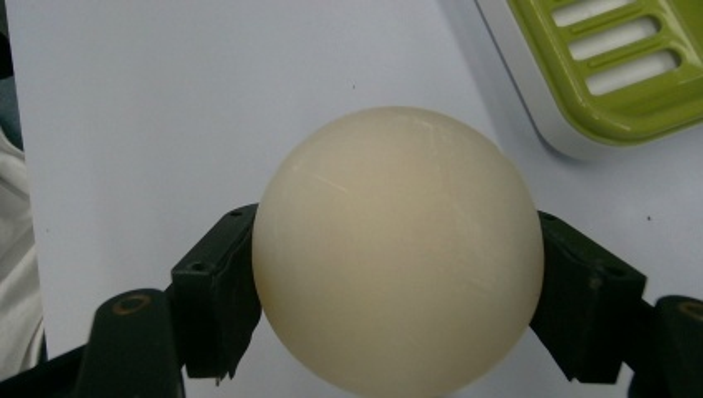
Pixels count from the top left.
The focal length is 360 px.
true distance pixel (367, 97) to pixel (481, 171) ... 0.106 m.
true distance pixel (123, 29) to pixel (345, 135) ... 0.173 m.
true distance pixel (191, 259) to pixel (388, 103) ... 0.121 m.
